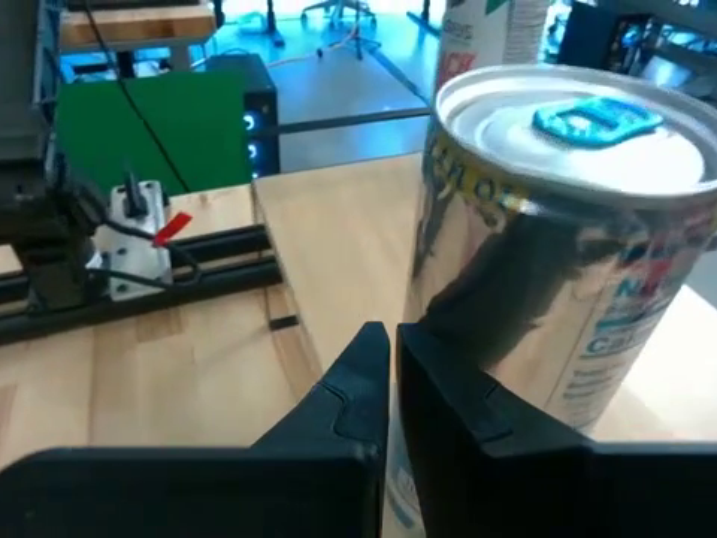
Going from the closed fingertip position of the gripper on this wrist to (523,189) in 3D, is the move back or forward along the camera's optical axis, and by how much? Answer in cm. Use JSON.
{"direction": "back", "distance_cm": 2.7}

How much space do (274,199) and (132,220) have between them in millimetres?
261

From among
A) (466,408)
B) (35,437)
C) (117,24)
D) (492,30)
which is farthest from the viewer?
(117,24)

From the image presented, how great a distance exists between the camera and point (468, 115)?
97 mm

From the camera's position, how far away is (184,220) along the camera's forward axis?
41.9 cm

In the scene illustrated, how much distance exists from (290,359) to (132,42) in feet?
3.71

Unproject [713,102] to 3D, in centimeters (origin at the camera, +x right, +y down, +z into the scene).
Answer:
(198.5, -93.1, 268.4)

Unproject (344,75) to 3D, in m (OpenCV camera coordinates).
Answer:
(-0.094, -1.275, 3.182)

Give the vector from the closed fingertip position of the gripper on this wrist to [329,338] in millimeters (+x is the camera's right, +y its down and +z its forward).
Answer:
(-23, 14, 113)

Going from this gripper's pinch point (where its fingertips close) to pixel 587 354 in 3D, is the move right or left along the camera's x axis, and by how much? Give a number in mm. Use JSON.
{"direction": "right", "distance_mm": 37}

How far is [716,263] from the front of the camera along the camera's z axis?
1787mm

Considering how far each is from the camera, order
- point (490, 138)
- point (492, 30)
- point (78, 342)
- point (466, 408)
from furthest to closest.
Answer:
1. point (78, 342)
2. point (492, 30)
3. point (490, 138)
4. point (466, 408)

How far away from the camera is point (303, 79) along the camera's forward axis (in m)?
3.13

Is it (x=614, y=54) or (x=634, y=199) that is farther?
(x=614, y=54)

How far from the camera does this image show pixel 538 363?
10.0cm

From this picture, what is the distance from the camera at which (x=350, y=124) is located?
2518mm

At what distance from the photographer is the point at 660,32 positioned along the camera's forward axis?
2.83m

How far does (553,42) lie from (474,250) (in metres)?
3.85

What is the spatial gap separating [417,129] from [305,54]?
52.99 inches

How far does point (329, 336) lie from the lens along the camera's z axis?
8.78 inches

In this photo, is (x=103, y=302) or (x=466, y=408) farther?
(x=103, y=302)

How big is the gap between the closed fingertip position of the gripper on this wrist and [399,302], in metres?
0.13

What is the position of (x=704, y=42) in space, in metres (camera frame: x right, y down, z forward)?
(1.990, -1.301, 2.755)

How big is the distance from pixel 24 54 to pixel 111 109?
918 mm

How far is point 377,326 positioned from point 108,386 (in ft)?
1.12

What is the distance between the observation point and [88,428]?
34.3 centimetres

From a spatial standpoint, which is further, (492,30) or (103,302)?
(103,302)
